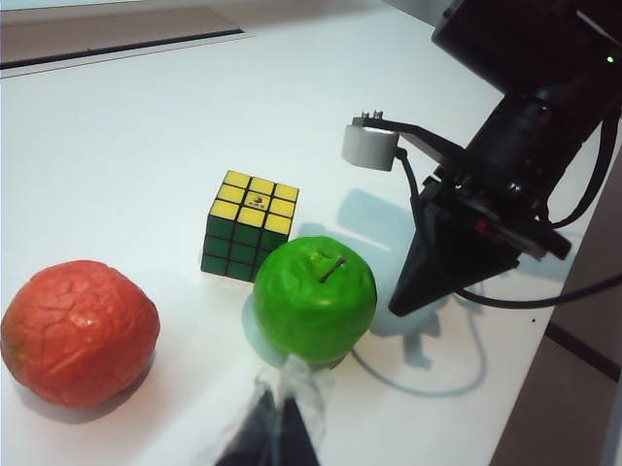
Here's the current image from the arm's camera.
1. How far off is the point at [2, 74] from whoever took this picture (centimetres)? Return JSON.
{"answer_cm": 44.6}
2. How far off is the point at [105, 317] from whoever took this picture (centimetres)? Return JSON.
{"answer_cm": 21.3}
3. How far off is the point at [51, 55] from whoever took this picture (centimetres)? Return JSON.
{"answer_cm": 49.6}
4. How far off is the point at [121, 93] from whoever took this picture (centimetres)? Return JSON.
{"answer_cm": 47.9}
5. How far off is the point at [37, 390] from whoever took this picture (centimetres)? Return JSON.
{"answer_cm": 20.7}
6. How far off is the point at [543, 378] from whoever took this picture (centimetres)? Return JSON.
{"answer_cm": 128.7}
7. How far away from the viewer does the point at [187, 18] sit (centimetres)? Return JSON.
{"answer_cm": 67.1}
